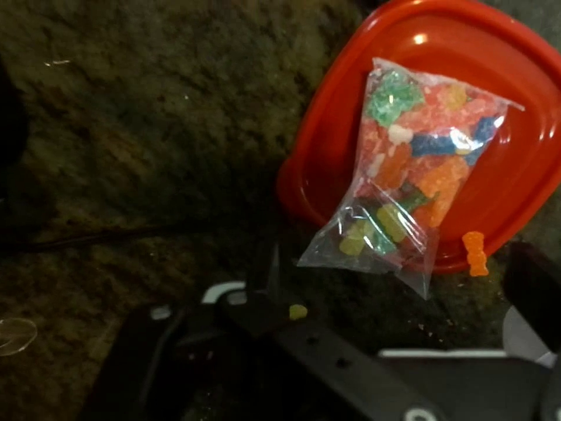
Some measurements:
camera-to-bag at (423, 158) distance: 23 centimetres
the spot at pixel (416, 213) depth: 25 centimetres
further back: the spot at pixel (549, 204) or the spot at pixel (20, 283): The spot at pixel (20, 283)
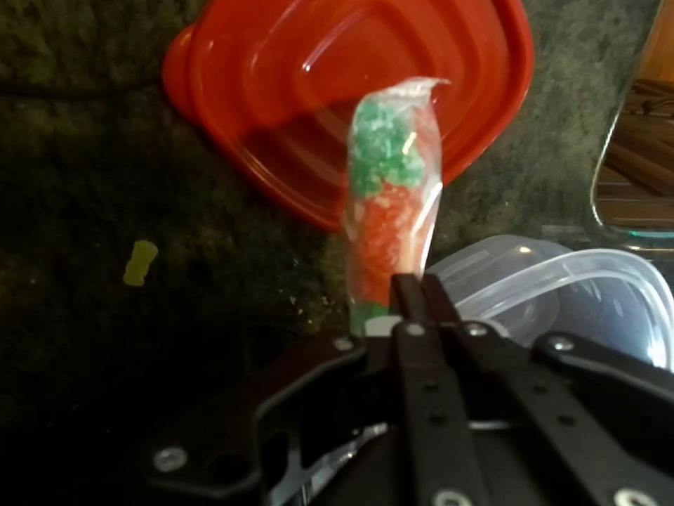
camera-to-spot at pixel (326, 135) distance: 27 centimetres
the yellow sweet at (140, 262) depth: 30 centimetres
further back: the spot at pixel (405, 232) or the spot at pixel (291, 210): The spot at pixel (291, 210)
